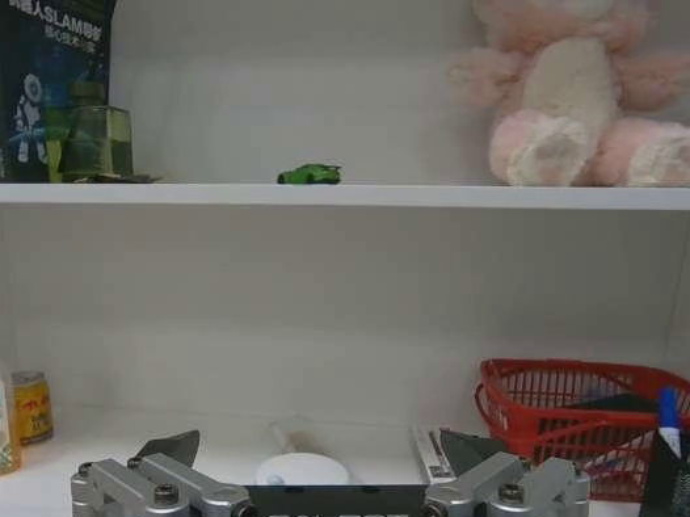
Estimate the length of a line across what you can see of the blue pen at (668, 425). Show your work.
Actual size ≈ 6.0 cm
Edges: (665, 387), (670, 447)
Size in pixels = √((670 - 665)² + (447 - 387)²) = 60 px
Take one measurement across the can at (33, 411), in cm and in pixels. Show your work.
Actual size ≈ 9.6 cm
Edges: (28, 371), (37, 442)
Size in pixels = √((37 - 28)² + (442 - 371)²) = 72 px
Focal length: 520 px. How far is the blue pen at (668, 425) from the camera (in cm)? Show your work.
Depth = focal length × actual size / size in pixels = 520 × 6.0 / 60 = 52.0 cm
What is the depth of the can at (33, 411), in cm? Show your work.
Depth = focal length × actual size / size in pixels = 520 × 9.6 / 72 = 69.3 cm
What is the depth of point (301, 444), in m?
0.688
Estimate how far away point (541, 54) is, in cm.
54.4
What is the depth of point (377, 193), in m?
0.466
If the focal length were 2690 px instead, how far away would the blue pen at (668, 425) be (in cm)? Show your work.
Depth = focal length × actual size / size in pixels = 2690 × 6.0 / 60 = 269.0 cm
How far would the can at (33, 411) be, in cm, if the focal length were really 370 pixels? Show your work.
Depth = focal length × actual size / size in pixels = 370 × 9.6 / 72 = 49.3 cm
